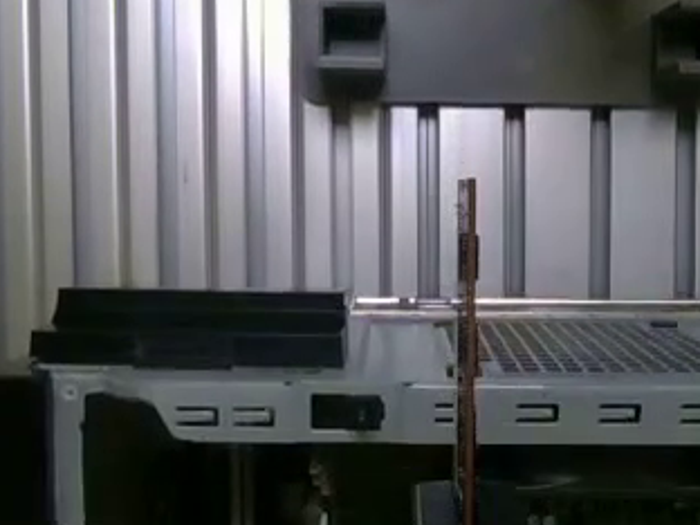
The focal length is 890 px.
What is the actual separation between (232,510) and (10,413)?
0.557 feet

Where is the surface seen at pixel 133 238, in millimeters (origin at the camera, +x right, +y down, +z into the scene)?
(-98, -11, 409)

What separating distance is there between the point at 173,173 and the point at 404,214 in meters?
0.107

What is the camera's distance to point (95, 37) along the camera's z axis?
15.87 inches

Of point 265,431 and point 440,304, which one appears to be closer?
point 265,431

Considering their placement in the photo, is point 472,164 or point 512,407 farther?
point 472,164

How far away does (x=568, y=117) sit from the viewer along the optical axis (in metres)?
0.397

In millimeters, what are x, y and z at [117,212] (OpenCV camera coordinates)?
(-105, -23, 408)

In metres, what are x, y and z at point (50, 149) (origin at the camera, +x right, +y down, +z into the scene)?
(-0.136, -0.052, 0.407)

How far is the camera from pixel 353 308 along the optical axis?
1.271 feet

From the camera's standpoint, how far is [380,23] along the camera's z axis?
0.379 metres

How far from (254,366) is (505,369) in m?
0.073

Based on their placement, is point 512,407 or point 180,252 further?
point 180,252

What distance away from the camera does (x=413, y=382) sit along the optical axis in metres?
0.240

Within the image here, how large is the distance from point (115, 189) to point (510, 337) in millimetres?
198

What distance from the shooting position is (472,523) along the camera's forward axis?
14.8 centimetres

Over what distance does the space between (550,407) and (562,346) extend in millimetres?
61

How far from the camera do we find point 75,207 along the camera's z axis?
41.0 cm

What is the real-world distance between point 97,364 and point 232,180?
0.168m

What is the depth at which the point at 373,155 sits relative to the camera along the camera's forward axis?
15.82 inches

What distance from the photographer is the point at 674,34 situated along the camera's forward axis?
0.374 meters
